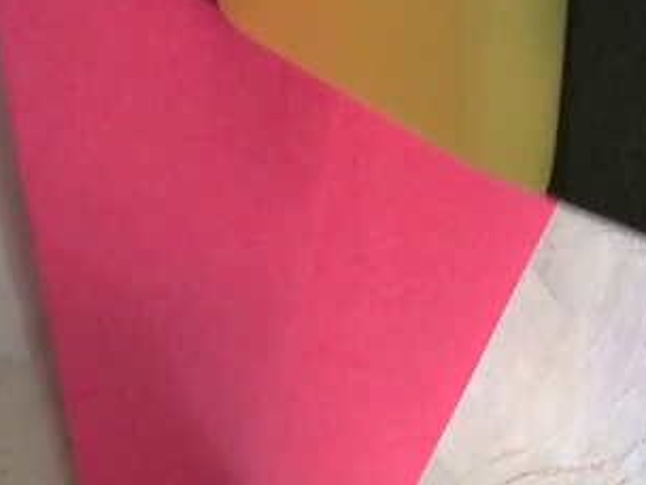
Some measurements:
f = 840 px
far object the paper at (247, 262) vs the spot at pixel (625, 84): the paper at (247, 262)
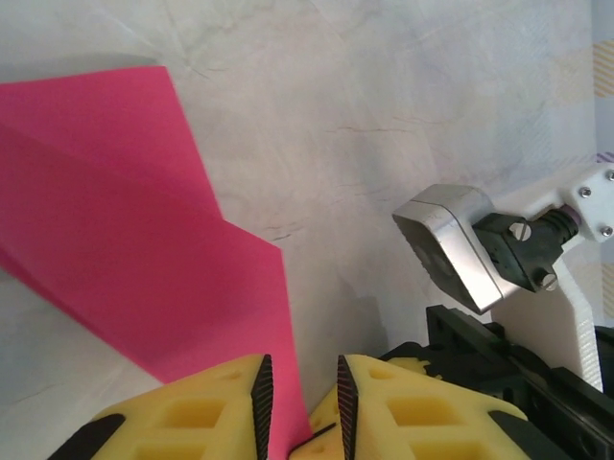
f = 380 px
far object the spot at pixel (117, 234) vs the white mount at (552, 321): the white mount at (552, 321)
